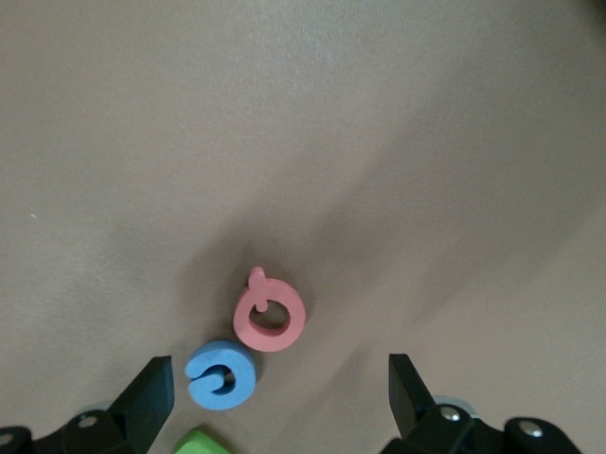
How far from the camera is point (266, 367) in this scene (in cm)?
17.9

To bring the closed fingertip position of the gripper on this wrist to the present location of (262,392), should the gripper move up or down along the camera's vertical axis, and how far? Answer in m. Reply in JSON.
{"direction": "down", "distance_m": 0.022}

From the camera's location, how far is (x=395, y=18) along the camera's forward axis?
155mm

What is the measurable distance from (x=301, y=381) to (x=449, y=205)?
112 millimetres

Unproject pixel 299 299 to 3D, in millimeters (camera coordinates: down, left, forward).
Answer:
(32, 2, 168)

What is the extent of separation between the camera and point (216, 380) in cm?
17.0

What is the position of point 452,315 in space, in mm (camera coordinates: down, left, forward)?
(44, -74, 183)

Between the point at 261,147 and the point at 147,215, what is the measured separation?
0.192 ft

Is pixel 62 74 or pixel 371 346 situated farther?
pixel 371 346

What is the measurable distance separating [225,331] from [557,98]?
18.9 centimetres

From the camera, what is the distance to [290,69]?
6.11 inches

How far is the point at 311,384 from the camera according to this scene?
0.600 feet

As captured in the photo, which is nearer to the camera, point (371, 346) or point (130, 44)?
point (130, 44)

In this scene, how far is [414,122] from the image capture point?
0.538 feet

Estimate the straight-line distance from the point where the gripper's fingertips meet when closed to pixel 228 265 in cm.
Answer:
4.9

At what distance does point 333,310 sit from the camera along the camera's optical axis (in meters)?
0.177

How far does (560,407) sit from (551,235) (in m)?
0.099

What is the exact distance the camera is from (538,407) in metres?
0.198

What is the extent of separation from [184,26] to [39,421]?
7.57 inches

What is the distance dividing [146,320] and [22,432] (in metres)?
0.072

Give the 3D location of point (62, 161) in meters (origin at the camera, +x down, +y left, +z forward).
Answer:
(-0.028, 0.102, 0.153)

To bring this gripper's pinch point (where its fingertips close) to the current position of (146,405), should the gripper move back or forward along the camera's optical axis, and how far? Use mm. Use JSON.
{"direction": "back", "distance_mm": 41}

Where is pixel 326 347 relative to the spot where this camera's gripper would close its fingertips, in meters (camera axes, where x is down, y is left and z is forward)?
(-0.001, -0.021, 0.016)

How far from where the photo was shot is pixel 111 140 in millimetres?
154
